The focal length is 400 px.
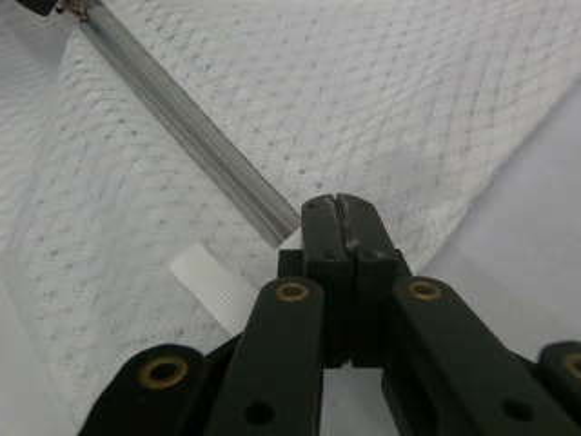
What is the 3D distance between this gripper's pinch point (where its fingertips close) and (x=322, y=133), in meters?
0.034

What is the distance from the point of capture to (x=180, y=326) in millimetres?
94

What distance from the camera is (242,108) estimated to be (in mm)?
136

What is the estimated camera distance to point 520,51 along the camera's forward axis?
0.129 m

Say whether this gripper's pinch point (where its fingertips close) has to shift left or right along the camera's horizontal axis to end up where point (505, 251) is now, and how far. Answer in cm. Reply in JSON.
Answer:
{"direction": "right", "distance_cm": 4.4}

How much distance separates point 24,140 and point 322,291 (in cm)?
15.6

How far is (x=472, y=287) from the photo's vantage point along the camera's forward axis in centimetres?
10.2

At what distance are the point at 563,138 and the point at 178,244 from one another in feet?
0.381

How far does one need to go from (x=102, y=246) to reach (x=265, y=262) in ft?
0.151

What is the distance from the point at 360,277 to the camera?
73 millimetres

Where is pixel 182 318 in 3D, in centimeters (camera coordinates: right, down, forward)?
(-2.5, 2.4, 9.5)

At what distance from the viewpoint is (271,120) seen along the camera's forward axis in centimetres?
12.9

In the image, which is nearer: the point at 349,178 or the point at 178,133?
the point at 349,178

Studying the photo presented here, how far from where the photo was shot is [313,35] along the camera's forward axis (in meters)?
0.155

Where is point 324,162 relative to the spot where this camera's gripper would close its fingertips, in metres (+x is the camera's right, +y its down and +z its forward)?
(-0.005, -0.022, 0.001)

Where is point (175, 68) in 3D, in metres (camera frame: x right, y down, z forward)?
(-0.046, -0.060, 0.160)

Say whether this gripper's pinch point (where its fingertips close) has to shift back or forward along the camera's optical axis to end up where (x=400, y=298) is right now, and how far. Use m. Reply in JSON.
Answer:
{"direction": "back", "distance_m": 0.045}

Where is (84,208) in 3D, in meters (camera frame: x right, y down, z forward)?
(-0.061, -0.003, 0.121)

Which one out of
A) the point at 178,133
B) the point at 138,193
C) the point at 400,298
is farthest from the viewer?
the point at 178,133

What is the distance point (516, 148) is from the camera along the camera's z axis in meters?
0.116

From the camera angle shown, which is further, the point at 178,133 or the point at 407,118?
the point at 178,133

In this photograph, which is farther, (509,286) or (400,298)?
(509,286)

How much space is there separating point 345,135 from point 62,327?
0.302ft

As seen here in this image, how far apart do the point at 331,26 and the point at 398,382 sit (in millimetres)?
136

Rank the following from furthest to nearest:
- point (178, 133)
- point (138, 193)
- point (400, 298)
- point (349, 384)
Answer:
point (178, 133) > point (138, 193) > point (349, 384) > point (400, 298)

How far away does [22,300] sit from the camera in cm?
11.2
